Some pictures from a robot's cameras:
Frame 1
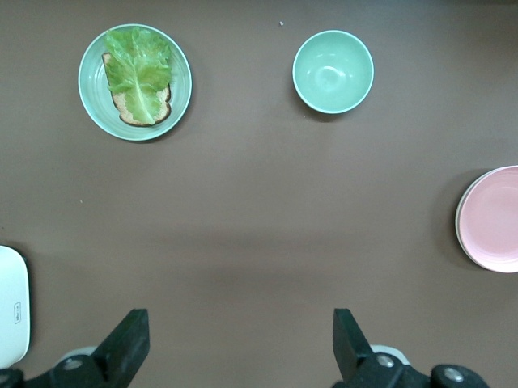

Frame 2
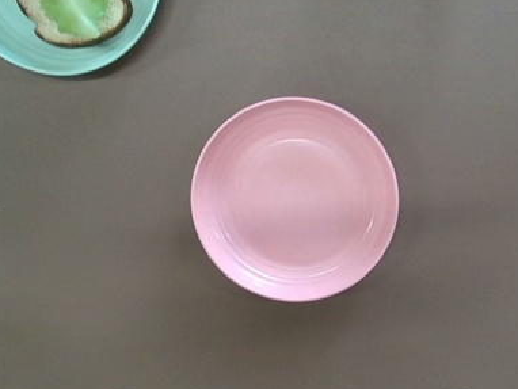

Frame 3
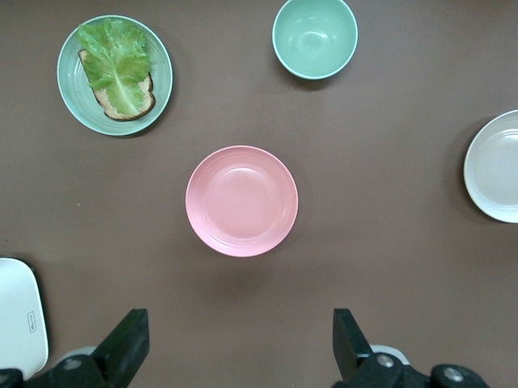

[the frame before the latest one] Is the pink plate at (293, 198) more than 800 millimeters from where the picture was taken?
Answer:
no
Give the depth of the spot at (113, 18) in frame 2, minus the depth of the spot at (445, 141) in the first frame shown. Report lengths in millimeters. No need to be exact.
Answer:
-75
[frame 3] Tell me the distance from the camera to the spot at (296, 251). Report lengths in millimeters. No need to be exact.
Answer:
584
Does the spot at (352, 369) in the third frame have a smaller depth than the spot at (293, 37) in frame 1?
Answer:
yes
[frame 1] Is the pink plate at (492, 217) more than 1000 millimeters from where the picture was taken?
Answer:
no
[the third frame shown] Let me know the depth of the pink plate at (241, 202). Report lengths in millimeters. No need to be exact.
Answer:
572
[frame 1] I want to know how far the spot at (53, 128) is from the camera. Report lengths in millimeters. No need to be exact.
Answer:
576
